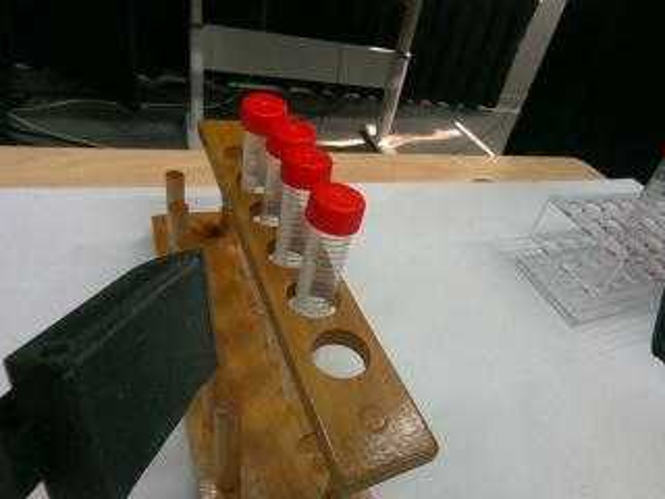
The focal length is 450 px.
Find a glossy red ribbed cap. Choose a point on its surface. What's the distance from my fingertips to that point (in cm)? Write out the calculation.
Where the fingertips would meet: pixel (429, 280), depth ≈ 11.4 cm
Glossy red ribbed cap: pixel (306, 165), depth ≈ 17.7 cm
Forward = object depth - fingertip depth = 17.7 - 11.4 = 6.3 cm
Right of the fingertips ≈ -4.3 cm
Down from the fingertips ≈ -4.1 cm
Straight-line distance = sqrt(forward^2 + right^2 + down^2) = sqrt(6.3^2 + (-4.3)^2 + (-4.1)^2) = 8.7 cm
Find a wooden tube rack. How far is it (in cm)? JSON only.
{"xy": [350, 437], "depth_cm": 14.4}
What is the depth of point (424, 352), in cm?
29.4
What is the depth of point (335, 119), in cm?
205.4
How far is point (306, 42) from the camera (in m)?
1.604
